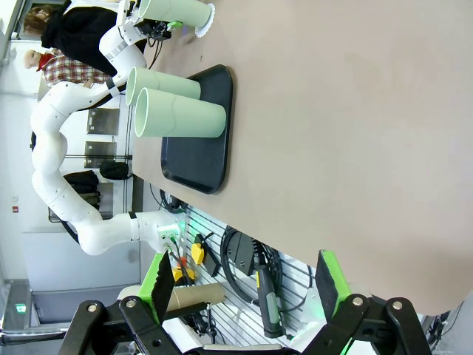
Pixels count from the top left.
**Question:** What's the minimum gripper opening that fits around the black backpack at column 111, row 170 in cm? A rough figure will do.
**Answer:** 28 cm wide.

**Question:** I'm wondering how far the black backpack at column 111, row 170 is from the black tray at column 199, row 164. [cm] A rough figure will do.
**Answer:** About 377 cm.

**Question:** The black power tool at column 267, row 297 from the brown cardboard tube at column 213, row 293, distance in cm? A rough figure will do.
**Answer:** approx 26 cm

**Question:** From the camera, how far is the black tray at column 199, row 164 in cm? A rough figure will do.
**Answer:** The depth is 59 cm.

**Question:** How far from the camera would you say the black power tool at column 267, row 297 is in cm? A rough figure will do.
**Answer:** Depth: 57 cm.

